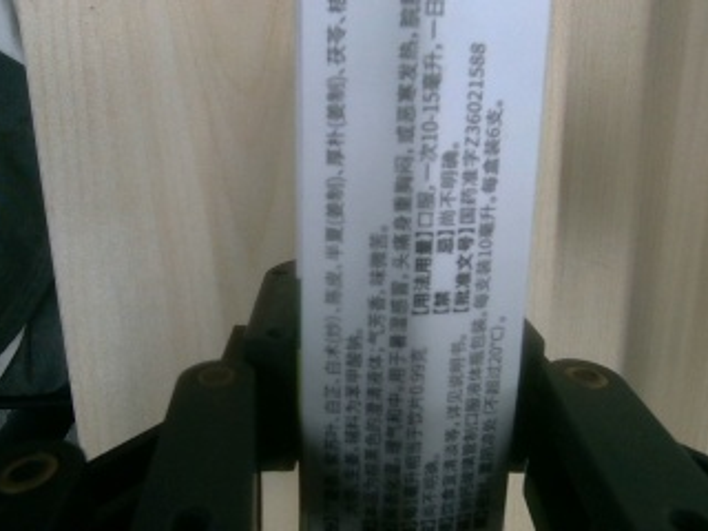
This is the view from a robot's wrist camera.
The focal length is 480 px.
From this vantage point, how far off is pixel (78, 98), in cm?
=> Its depth is about 13.4 centimeters.
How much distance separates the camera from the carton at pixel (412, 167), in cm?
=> Close to 6.0 centimeters.
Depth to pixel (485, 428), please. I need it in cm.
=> I'd estimate 7.2 centimeters.
